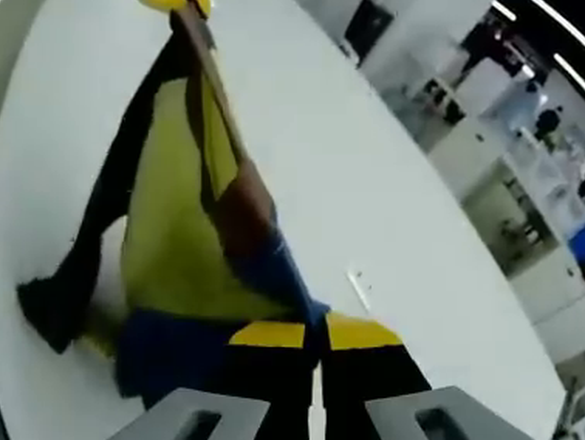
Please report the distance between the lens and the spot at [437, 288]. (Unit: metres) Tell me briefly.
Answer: The range from the camera to the spot at [437, 288] is 0.688 m.
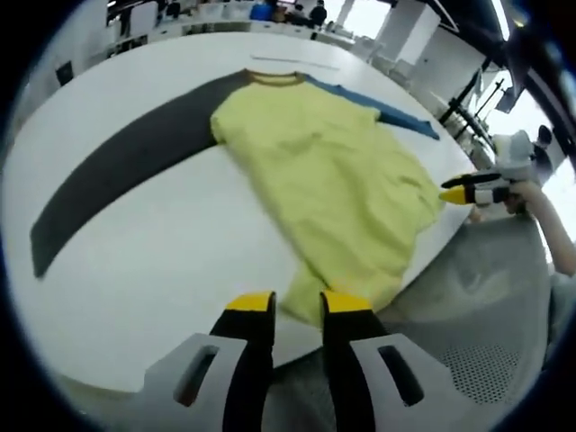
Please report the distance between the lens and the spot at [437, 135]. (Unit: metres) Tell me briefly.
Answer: The range from the camera to the spot at [437, 135] is 0.433 m.
